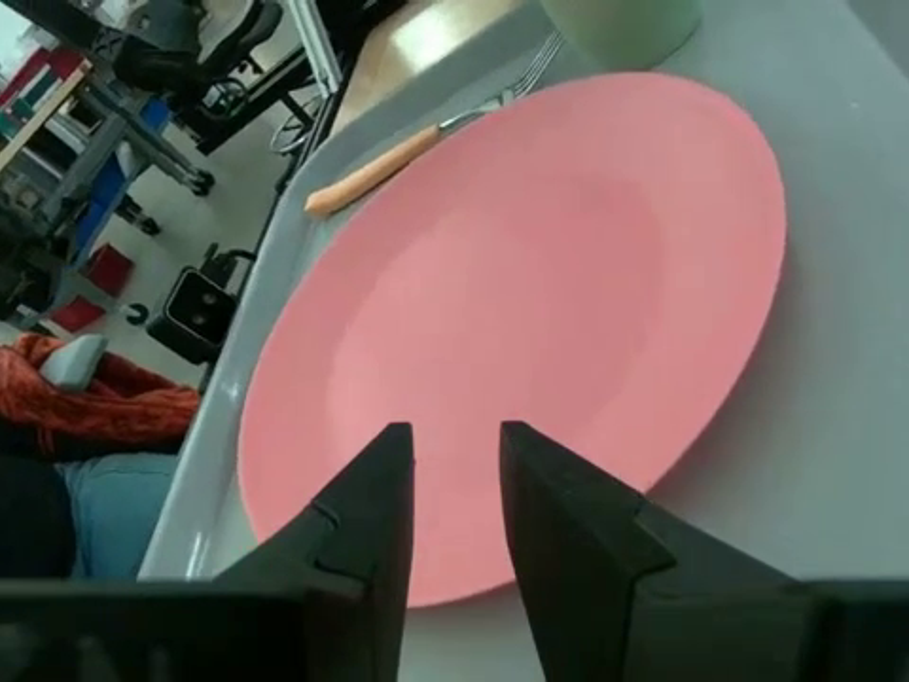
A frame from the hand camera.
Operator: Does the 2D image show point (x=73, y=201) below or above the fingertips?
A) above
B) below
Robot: A)
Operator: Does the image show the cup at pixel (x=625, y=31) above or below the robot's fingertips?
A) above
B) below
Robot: A)
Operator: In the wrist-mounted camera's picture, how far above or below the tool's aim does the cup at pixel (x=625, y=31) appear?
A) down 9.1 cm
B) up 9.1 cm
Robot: B)
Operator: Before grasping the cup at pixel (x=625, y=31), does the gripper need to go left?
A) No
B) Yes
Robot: A)
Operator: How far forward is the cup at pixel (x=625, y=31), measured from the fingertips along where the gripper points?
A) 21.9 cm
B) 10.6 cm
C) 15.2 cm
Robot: A)
